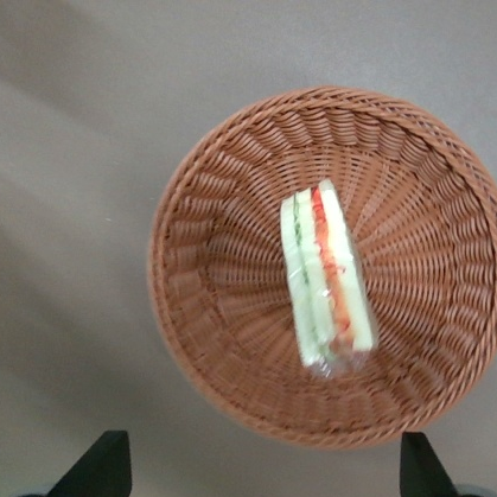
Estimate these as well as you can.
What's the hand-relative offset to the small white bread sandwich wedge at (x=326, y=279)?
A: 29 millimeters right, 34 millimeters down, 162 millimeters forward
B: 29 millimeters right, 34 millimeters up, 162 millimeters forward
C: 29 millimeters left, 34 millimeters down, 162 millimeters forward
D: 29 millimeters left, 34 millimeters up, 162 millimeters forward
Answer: B
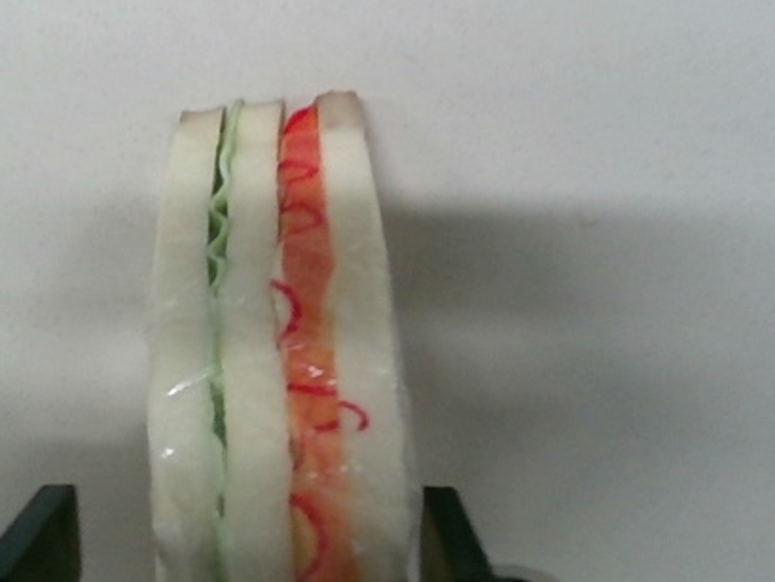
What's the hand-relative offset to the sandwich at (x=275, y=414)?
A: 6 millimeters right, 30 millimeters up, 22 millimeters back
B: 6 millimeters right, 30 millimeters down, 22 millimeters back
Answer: A
